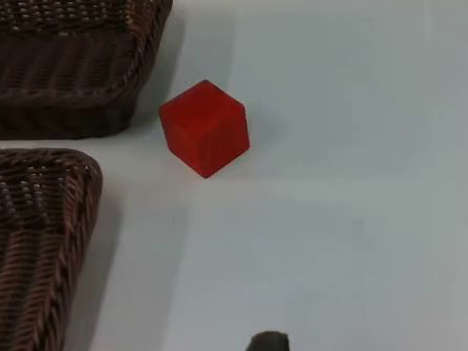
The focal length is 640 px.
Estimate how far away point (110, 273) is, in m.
0.465
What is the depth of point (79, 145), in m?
0.552
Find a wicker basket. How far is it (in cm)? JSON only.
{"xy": [72, 31], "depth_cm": 63.3}
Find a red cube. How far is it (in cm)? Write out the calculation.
Position in the image: (203, 120)
Opposite edges: (183, 92), (229, 162)
Span in pixels = sqrt((229 - 183)^2 + (162 - 92)^2) = 84 px
Real span: about 6.6 cm
Distance = focal length * real span / span in pixels = 640 * 6.6 / 84 = 50.3 cm
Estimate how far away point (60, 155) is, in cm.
45.2
